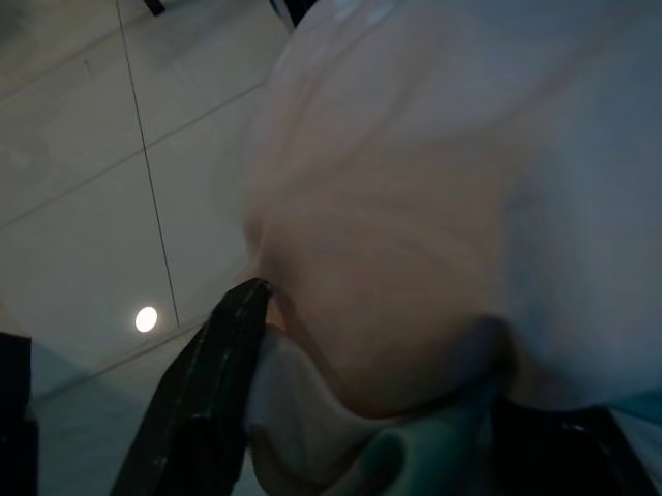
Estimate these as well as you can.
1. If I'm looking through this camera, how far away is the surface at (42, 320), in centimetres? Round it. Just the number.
89
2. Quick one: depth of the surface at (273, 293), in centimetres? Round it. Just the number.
10
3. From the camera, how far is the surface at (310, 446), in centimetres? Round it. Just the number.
8
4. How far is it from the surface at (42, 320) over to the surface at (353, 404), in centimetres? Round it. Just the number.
103
